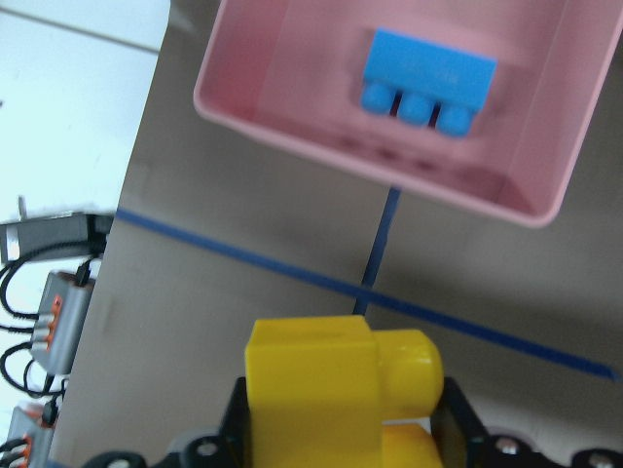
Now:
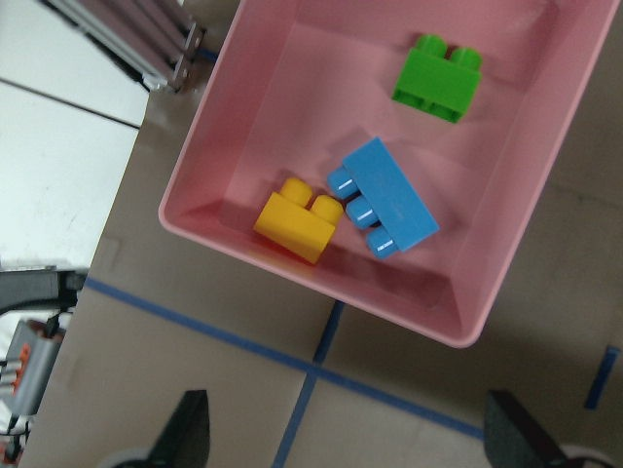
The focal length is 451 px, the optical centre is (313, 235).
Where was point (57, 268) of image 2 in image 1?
[85, 212]
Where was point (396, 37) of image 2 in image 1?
out of view
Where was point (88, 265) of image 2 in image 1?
[116, 205]
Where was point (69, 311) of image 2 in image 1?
[100, 257]
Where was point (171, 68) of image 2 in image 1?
out of view
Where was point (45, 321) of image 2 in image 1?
[75, 271]
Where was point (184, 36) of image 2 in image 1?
out of view
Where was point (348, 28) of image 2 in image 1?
out of view
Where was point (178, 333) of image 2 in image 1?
[216, 260]
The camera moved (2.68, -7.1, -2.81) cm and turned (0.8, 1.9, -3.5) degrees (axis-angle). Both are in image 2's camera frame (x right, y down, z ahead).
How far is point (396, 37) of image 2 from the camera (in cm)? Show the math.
In image 1: out of view, so can't triangulate
Estimated depth ≈ 41.4 cm
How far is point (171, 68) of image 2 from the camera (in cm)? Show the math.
In image 1: out of view, so can't triangulate
Estimated depth ≈ 40.5 cm
